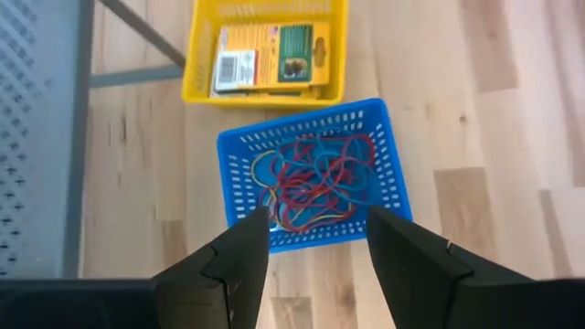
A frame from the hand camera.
Operator: Which object has the smaller distance to the gripper's fingertips, the crayon box seen at (270, 58) or the blue basket seen at (236, 197)?
Robot: the blue basket
Operator: Going from the crayon box seen at (270, 58) to the yellow basket seen at (197, 63), what are the camera-frame left/right, up/down and forward/back distances?
Robot: left 7.2 centimetres, down 0.6 centimetres, back 0.3 centimetres
